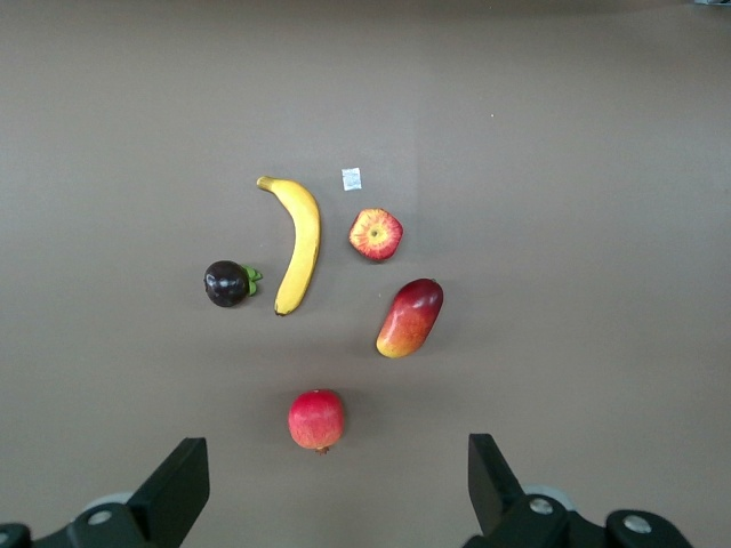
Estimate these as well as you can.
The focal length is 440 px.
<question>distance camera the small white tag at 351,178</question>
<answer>62.1 cm.</answer>
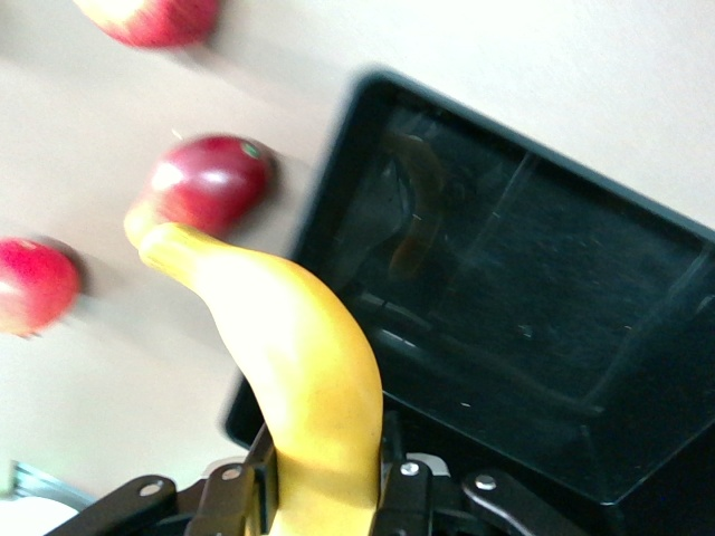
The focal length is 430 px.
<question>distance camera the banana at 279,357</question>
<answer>12.4 cm.</answer>
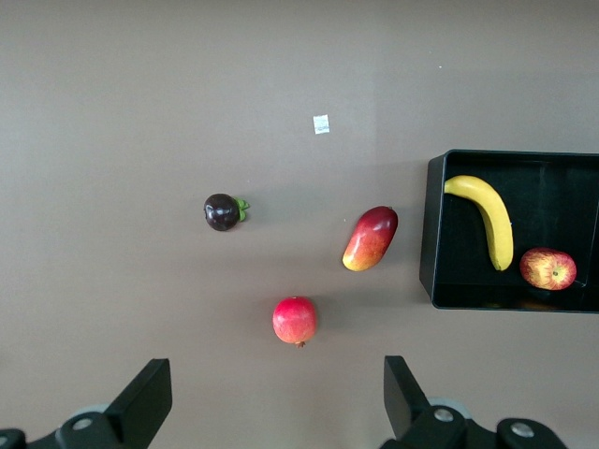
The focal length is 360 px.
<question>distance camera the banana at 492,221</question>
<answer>59.9 cm.</answer>
